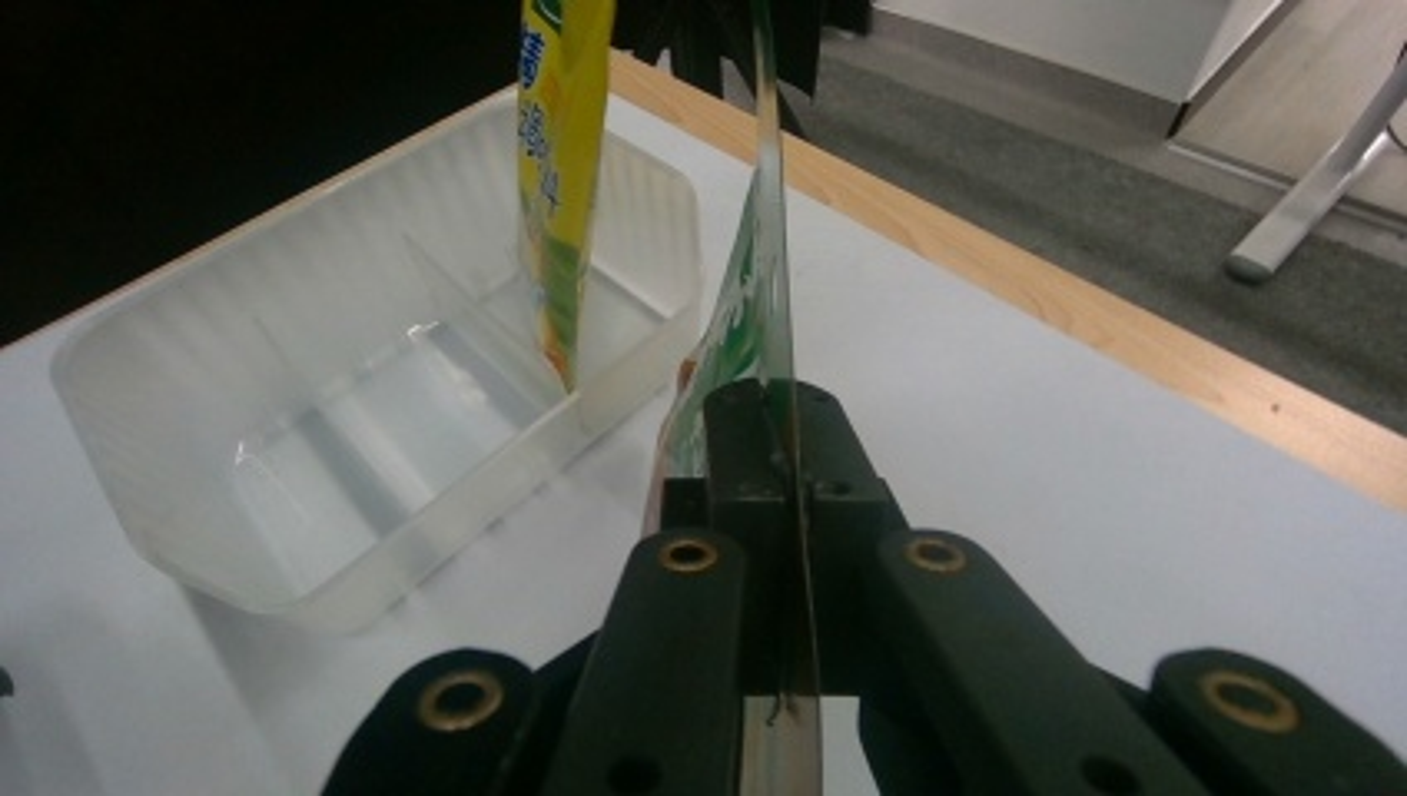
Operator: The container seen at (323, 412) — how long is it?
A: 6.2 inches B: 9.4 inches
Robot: B
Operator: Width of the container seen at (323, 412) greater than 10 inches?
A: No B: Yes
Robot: A
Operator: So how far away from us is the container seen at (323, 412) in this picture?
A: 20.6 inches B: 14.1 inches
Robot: B
